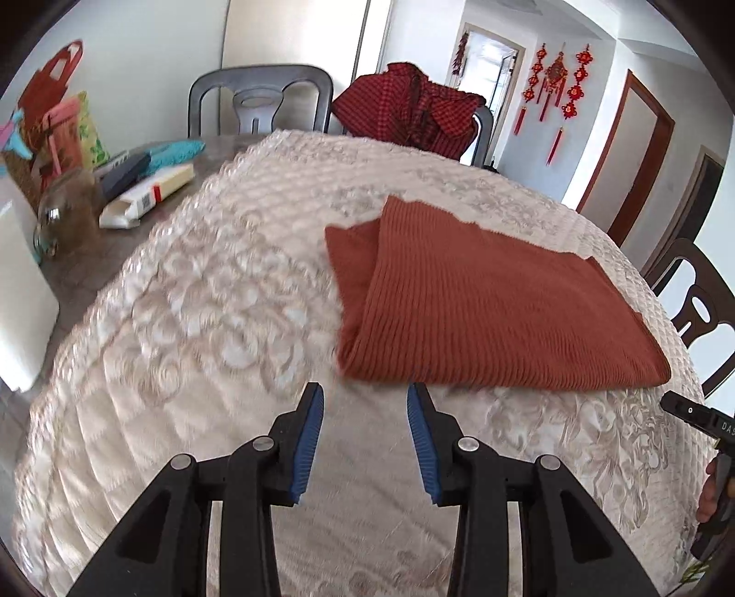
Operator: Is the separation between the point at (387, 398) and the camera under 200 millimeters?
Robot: Yes
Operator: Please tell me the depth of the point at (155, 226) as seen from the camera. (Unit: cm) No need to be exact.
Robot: 21 centimeters
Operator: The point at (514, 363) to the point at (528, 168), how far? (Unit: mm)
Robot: 3029 millimeters
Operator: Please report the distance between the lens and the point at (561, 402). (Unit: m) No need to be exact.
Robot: 0.15 meters
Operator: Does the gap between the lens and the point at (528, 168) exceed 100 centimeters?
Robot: Yes
